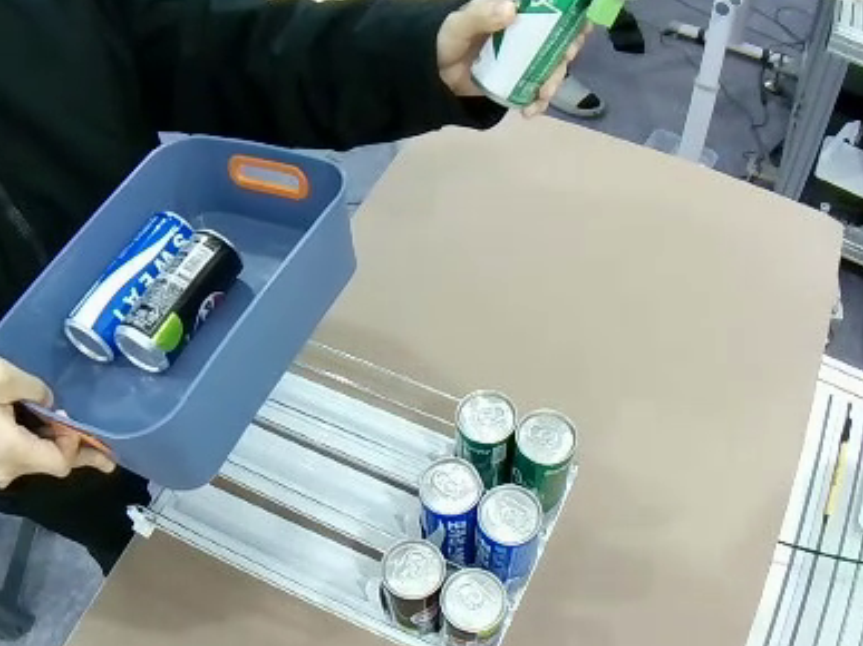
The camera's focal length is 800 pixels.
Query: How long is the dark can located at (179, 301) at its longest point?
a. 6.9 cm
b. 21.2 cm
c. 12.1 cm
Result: c.
